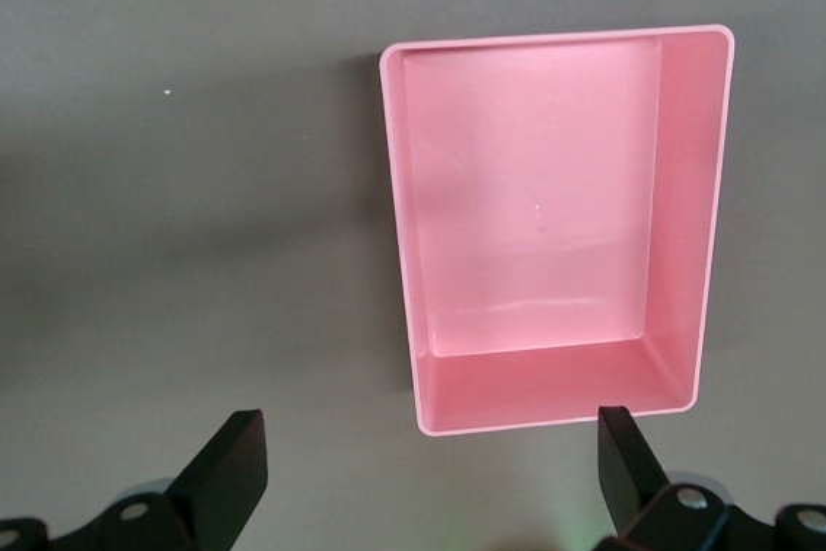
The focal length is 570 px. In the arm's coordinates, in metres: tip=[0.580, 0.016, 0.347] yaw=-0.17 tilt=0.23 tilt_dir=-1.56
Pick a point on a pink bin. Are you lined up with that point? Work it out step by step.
Pink bin: pixel (547, 226)
Going straight down, the gripper lands at: (436, 148)
Offset right in the picture ≈ 0.100 m
Offset up in the picture ≈ -0.076 m
Picture right, in the arm's axes = (cos(yaw), sin(yaw)) = (cos(-0.17), sin(-0.17)) = (0.986, -0.169)
Picture up, in the arm's axes = (-sin(yaw), cos(yaw)) = (0.169, 0.986)
Move = offset right × picture right + offset up × picture up = 0.100 × (0.986, -0.169) + (-0.076) × (0.169, 0.986) = (0.086, -0.092) m
Target = tip + move = (0.580, 0.016) + (0.086, -0.092) = (0.666, -0.076) m
Length of the move = √(0.086² + (-0.092)²) = 0.126 m
Lined up (within 0.02 m)? 0.126 ≥ 0.02, so no
